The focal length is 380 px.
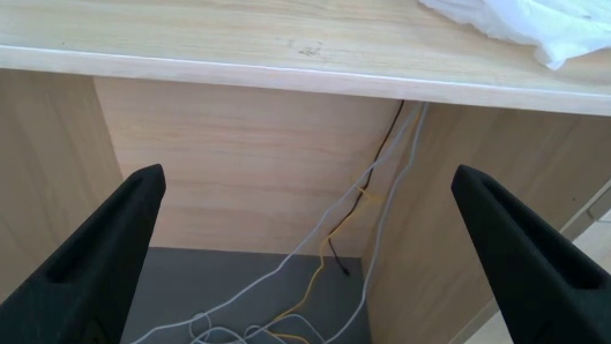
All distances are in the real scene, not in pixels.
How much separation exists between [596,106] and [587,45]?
5.2 cm

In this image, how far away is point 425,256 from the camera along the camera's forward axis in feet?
2.693

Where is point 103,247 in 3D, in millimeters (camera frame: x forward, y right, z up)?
(88, -49, -18)

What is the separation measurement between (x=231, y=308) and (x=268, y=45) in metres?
0.969

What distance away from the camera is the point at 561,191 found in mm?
474

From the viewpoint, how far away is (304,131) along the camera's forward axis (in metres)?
0.939

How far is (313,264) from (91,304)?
1.206m

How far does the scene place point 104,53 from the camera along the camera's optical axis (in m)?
0.280

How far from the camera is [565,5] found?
0.308m

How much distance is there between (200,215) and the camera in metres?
1.144

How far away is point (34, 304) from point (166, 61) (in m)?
0.246

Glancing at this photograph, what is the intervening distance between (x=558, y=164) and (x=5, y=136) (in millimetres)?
785

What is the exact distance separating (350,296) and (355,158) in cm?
47.5

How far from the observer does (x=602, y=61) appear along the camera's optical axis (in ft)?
1.194

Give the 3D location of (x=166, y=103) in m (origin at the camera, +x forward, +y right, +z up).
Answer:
(0.874, -0.325, 0.160)

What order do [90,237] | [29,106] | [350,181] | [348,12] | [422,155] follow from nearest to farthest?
[90,237]
[348,12]
[29,106]
[422,155]
[350,181]

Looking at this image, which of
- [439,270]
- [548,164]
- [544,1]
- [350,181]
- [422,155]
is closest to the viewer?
[544,1]

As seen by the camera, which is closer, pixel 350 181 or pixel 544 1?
pixel 544 1

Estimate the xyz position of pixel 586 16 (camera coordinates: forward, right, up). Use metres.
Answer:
(0.313, 0.217, 0.120)

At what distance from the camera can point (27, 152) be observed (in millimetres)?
613

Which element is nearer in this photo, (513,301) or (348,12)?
(513,301)

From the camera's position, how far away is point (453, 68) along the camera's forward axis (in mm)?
330
